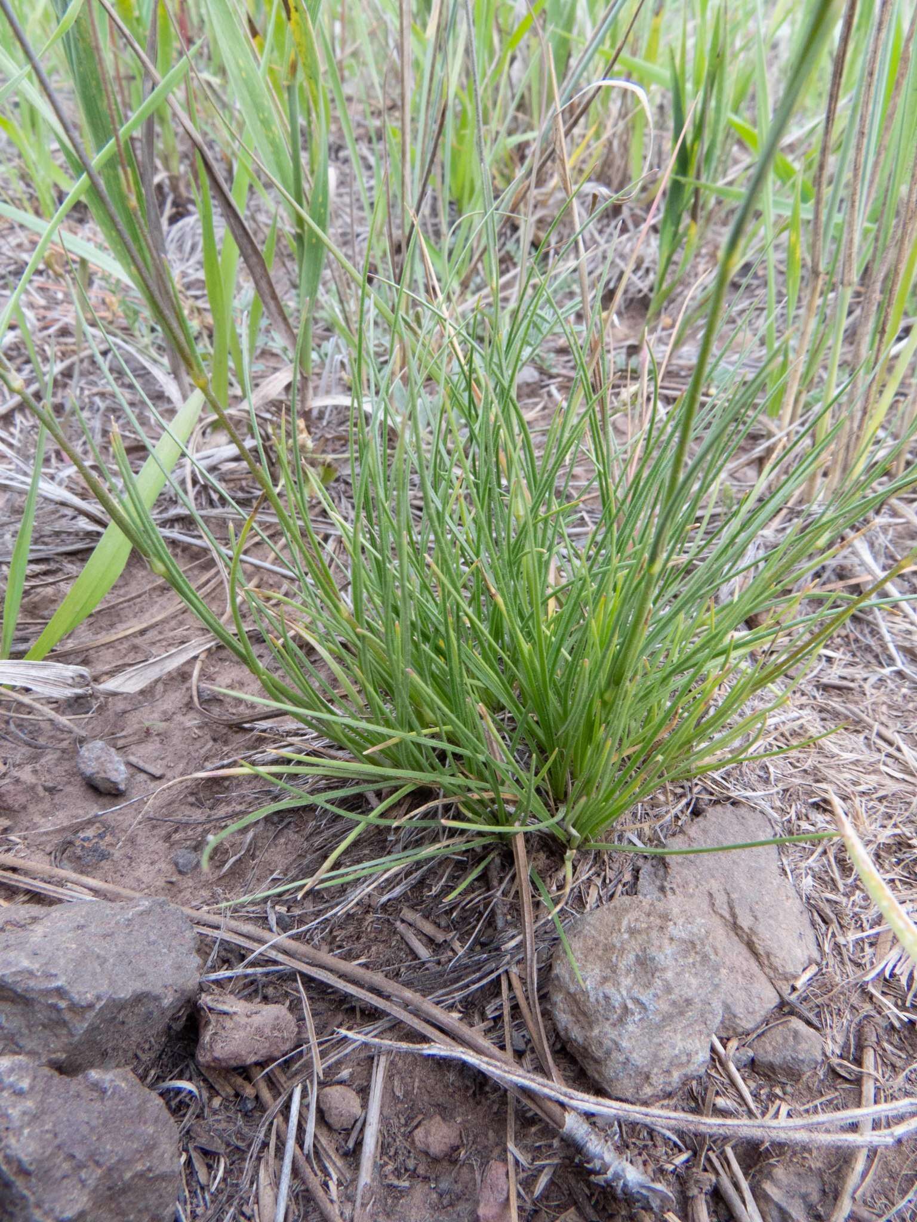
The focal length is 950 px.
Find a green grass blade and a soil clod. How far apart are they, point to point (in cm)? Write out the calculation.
Green grass blade: at (114, 539), depth ≈ 35.8 cm
Soil clod: at (242, 1031), depth ≈ 27.2 cm
Gap in the image plane ≈ 16.2 cm
Depth gap = 35.8 − 27.2 = 8.6 cm
Straight-line distance = √(gap in the image plane² + depth gap²) = √(16.2² + 8.6²) = 18.3 cm
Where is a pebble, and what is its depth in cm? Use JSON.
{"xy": [787, 1051], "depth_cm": 27.3}
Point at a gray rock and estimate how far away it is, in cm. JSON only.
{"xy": [740, 910], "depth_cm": 29.4}
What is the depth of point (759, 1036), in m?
0.278
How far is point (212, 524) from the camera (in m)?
0.437
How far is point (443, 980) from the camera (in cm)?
28.9
